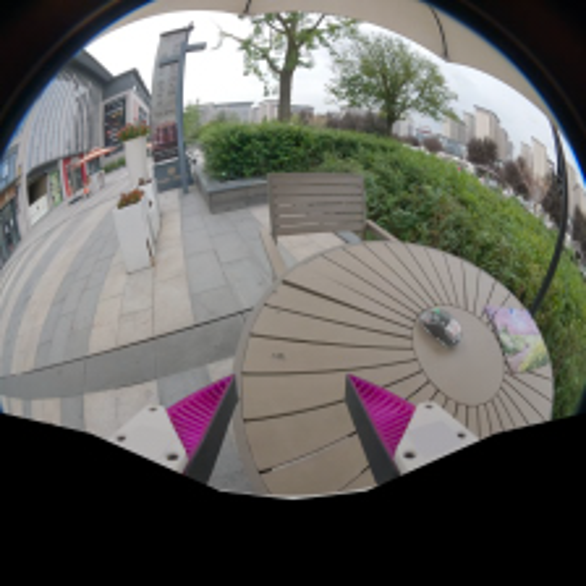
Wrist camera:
Question: Point to a green hedge, then give the depth in cm. If it isn't there, say n/a.
Answer: <393, 171>, 238 centimeters

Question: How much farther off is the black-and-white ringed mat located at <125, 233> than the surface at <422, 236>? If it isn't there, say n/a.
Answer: n/a

Question: If you stretched a string from the pale planter box located at <134, 226> straight to the surface at <349, 456>, how long would it be? If it isn't there, say n/a.
Answer: 219 centimeters

Question: Distance between the wooden chair located at <320, 205> and the surface at <200, 260> please
If it isn't there, say n/a.
Answer: 142 centimeters

